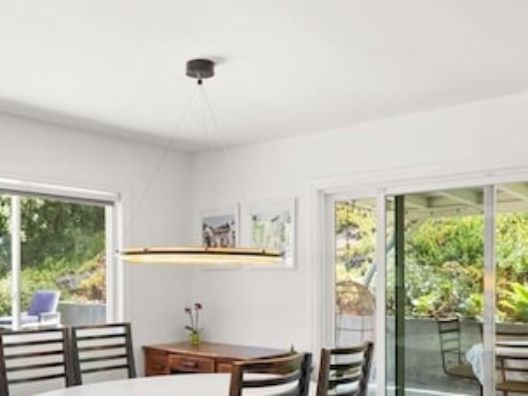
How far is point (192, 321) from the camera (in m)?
5.258
